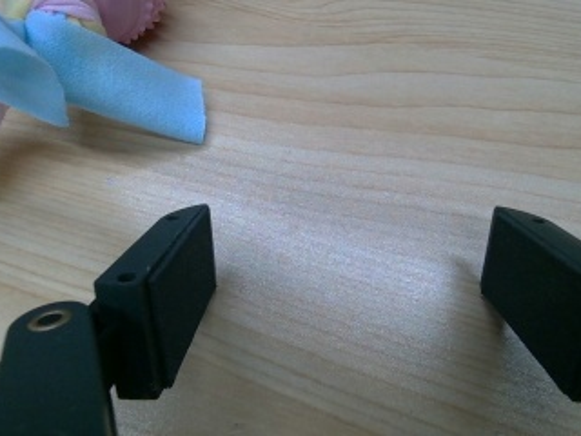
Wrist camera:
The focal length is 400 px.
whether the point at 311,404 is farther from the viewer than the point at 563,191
No.

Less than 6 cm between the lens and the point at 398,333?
No.

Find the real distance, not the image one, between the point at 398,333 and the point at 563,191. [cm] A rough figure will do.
7

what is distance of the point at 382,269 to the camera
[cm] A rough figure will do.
11

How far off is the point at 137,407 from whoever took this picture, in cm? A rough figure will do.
9

